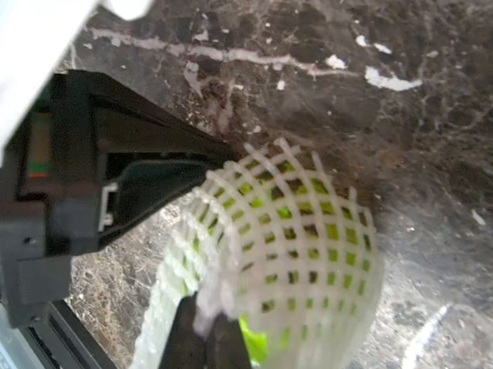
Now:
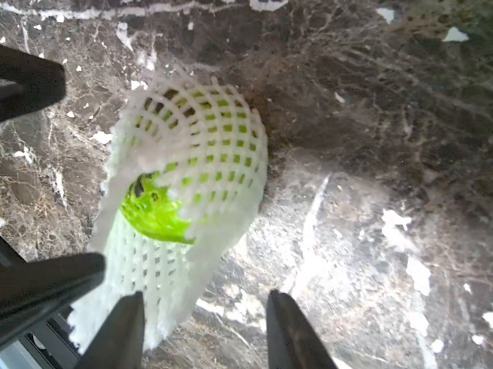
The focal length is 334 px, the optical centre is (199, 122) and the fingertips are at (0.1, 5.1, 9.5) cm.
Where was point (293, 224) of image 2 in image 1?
[391, 346]
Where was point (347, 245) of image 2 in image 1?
out of view
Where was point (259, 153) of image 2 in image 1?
[372, 272]
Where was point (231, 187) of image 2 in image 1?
[338, 320]
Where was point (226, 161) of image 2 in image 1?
[335, 284]
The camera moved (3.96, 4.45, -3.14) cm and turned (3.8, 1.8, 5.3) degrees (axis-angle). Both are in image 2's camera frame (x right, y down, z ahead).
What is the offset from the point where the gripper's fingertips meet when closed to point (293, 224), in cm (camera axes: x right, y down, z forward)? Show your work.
In image 1: (391, 346)
Lens distortion: small
Corrected for the turn = (391, 346) rotated by (-3.8, -1.8, -5.3) degrees = (407, 356)
Disparity in y = 356 - 224 = 132 px
Pixels from centre = 356 - 122 = 234 px
Depth = (focal length * move down - pixels from centre * move ahead) / disparity = (334 * 4.45 - 234 * (-3.14)) / 132 = (1486.3 - (-734.76)) / 132 = 2221.06 / 132 = 16.8 cm
Right of the camera ~ 4.7 cm
Down from the camera ~ 4.8 cm
From the fingertips = (right, down, depth) - fingertips = (4.7, 4.8, 16.8) - (0.1, 5.1, 9.5) = (4.6, -0.3, 7.3) cm
Between the fingers? no
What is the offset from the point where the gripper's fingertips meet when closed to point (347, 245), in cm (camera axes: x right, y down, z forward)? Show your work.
In image 1: out of view, so can't triangulate
Estimated depth ~ 16.4 cm
Right of the camera ~ 7.3 cm
Down from the camera ~ 5.6 cm
From the fingertips = (right, down, depth) - fingertips = (7.3, 5.6, 16.4) - (0.1, 5.1, 9.5) = (7.2, 0.5, 6.9) cm
Between the fingers? no
